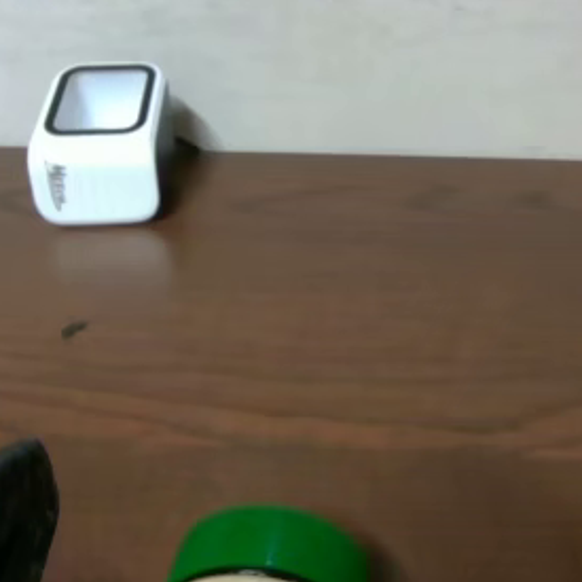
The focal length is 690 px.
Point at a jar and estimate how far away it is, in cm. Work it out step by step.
Location: (269, 566)
Edge pixels: (172, 571), (367, 571)
Span in the image = 367 − 172 = 195 px
True span ≈ 5.9 cm
Distance from the camera = focal length × true span ÷ span in the image = 690 × 5.9 ÷ 195 = 20.9 cm
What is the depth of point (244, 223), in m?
0.512
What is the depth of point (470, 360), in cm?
37.9
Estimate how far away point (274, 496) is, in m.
0.299
